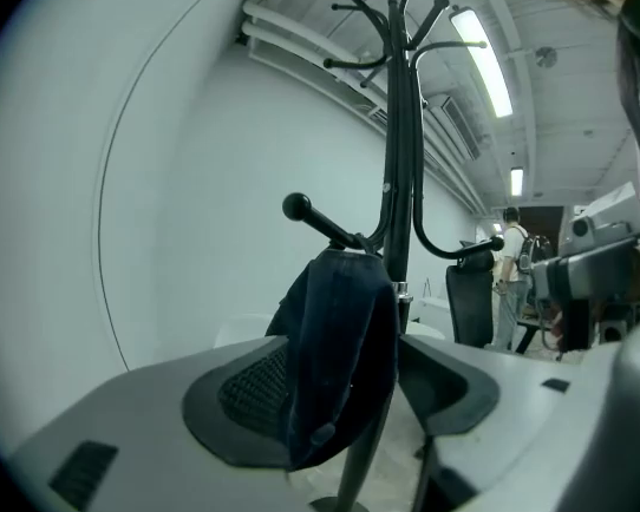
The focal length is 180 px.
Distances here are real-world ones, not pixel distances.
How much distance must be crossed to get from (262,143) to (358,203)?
1.019m

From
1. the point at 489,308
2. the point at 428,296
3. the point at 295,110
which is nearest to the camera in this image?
the point at 489,308

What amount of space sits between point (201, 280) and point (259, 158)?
37.09 inches

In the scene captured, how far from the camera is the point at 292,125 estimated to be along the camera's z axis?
128.4 centimetres

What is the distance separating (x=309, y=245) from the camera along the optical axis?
147.9 cm

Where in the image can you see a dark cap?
(340, 346)

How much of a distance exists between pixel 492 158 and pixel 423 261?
2.205m

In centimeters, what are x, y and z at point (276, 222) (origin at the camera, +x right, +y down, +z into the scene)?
(-32.7, -25.1, 132.5)

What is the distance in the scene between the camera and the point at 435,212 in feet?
8.359

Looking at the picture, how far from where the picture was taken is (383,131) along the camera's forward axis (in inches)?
68.02

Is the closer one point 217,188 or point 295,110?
point 217,188

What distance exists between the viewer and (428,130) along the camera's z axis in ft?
5.117

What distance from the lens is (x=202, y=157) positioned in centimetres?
101.1

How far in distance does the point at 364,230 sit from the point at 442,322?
163.3 centimetres

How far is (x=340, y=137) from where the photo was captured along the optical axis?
1525 mm

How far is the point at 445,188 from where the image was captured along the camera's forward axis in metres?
2.745

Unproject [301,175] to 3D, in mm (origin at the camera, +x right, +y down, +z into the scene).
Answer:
(-160, -658, 1378)

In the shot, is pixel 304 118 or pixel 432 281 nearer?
pixel 304 118
